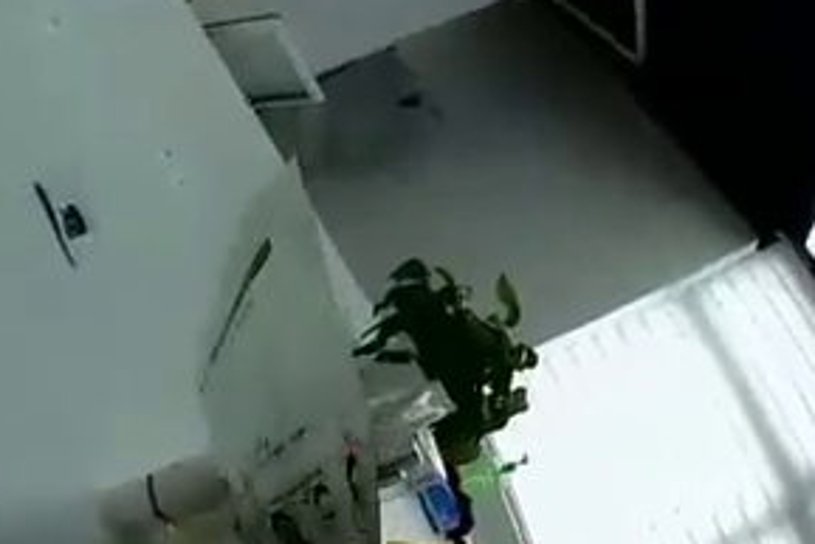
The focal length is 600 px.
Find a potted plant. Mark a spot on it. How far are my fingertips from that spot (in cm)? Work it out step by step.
Where the fingertips would meet: at (341, 505), depth ≈ 12.4 cm
Potted plant: at (427, 328), depth ≈ 104.7 cm
Ahead = object depth - fingertip depth = 104.7 - 12.4 = 92.3 cm
Right of the fingertips ≈ 13.4 cm
Down from the fingertips ≈ 4.2 cm
Distance = sqrt(ahead^2 + right^2 + down^2) = sqrt(92.3^2 + 13.4^2 + 4.2^2) = 93.4 cm
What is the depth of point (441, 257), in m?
3.004
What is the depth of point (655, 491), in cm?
214.2
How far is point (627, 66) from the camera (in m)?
3.330
